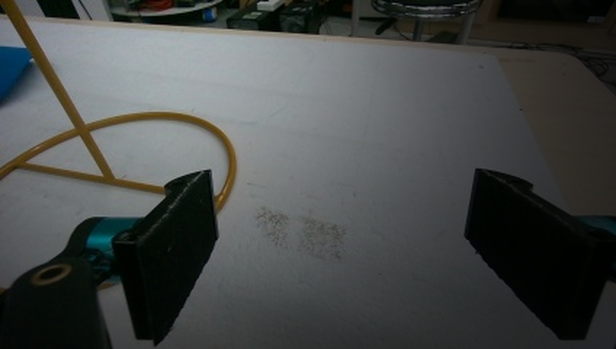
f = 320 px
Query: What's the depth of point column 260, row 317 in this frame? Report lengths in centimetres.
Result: 13.5 centimetres
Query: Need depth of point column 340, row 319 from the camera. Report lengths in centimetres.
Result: 13.4 centimetres
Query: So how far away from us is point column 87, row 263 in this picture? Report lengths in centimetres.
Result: 5.8 centimetres
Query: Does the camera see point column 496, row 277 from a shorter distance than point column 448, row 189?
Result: yes
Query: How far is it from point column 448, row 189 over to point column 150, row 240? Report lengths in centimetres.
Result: 17.2 centimetres
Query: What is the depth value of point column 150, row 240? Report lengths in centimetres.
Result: 6.5 centimetres
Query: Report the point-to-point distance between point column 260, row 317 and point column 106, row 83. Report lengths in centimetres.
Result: 28.4 centimetres
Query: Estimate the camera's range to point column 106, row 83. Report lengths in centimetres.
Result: 30.3 centimetres
